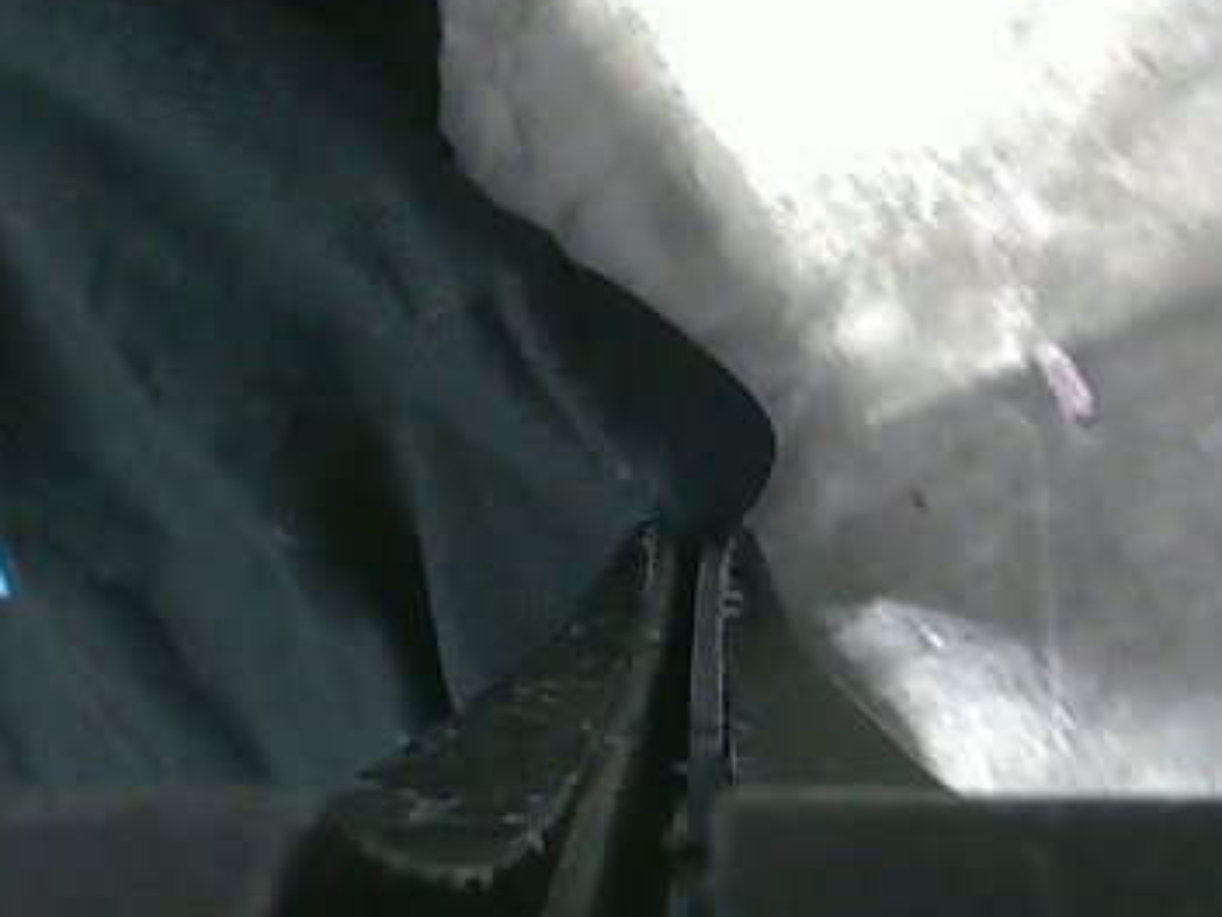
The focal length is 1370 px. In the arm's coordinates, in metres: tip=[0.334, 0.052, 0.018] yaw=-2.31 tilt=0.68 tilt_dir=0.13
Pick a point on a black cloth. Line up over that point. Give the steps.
Black cloth: pixel (102, 411)
Spot straight below the gripper: (710, 544)
Gap right in the picture: about -0.099 m
Gap up in the picture: about -0.006 m (as if seen from straight overhead; perspective puts the point's pixel above the landing spot)
Picture right, in the arm's axes = (cos(yaw), sin(yaw)) = (cos(-2.31), sin(-2.31)) = (-0.674, -0.739)
Picture up, in the arm's axes = (-sin(yaw), cos(yaw)) = (0.739, -0.674)
Move = gap right * picture right + gap up * picture up = -0.099 * (-0.674, -0.739) + (-0.006) * (0.739, -0.674) = (0.062, 0.077) m
Target = tip + move = (0.334, 0.052) + (0.062, 0.077) = (0.396, 0.129) m
Distance to move = sqrt(0.062^2 + 0.077^2) = 0.099 m
Lined up to begin with (within 0.02 m)? 0.099 >= 0.02, so no
